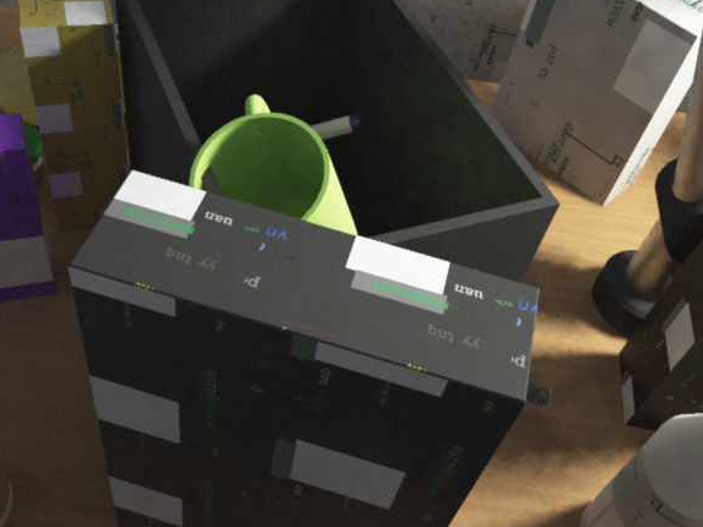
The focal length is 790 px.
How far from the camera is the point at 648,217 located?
0.814 meters

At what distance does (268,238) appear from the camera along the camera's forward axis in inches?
13.16

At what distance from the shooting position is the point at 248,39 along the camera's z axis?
65.9 centimetres

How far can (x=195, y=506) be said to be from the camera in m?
0.456

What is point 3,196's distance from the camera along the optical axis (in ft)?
1.807

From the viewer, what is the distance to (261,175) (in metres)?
0.508

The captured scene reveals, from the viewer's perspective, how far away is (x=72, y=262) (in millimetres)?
311

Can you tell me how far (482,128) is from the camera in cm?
52.5

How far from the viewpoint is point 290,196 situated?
1.785 feet
